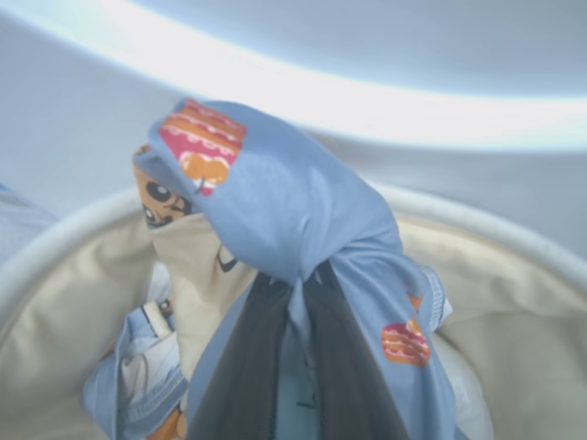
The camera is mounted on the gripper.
Input: please estimate depth for the point at (553, 142)
Measure in inches.
Output: 4.6 inches
Input: Could you estimate how far the point at (92, 291) is from the camera, in inches?
Output: 6.6 inches
Input: Can you tell how far the point at (77, 339) is from the camera, in inches?
Output: 6.7 inches
